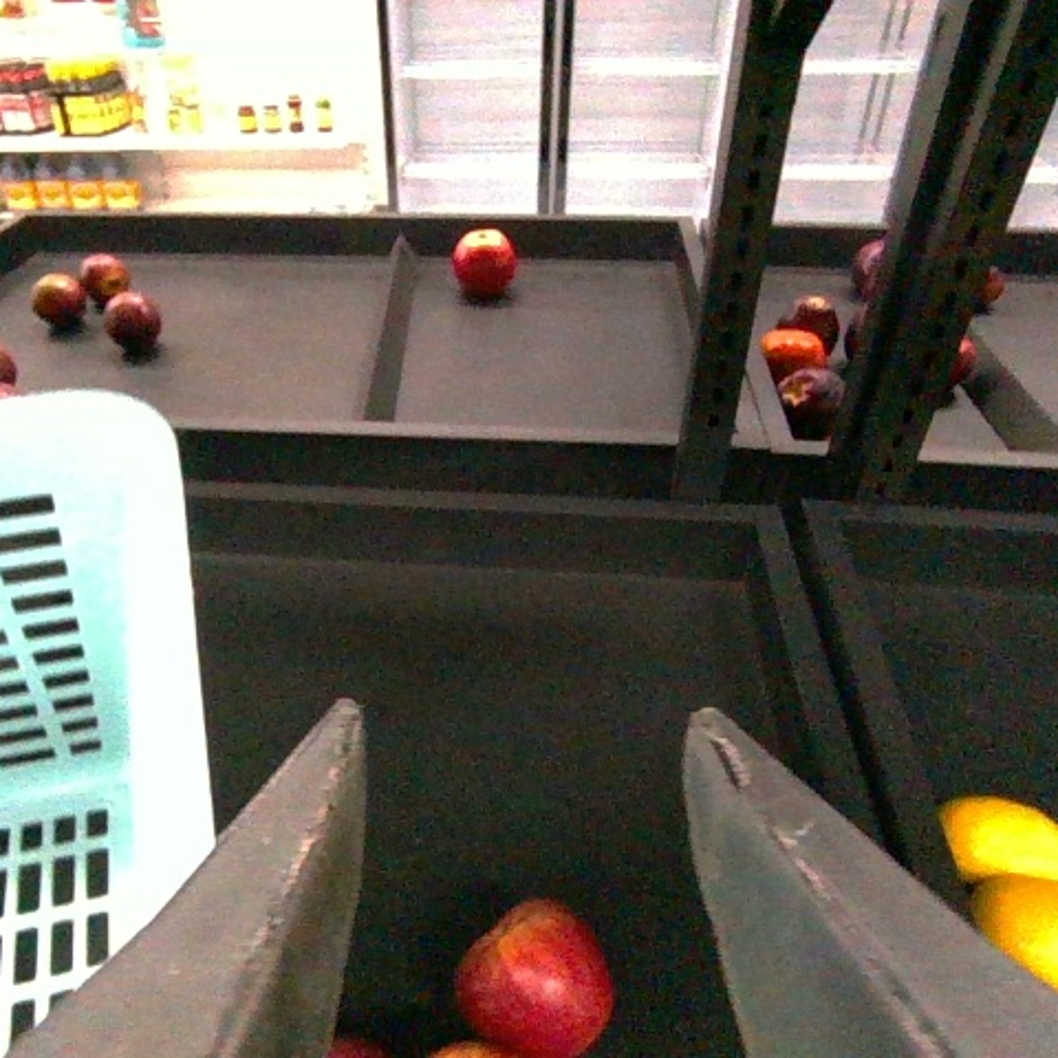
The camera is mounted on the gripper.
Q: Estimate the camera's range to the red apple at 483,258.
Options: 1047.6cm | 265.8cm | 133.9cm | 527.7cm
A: 133.9cm
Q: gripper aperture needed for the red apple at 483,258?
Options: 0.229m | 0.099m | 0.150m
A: 0.099m
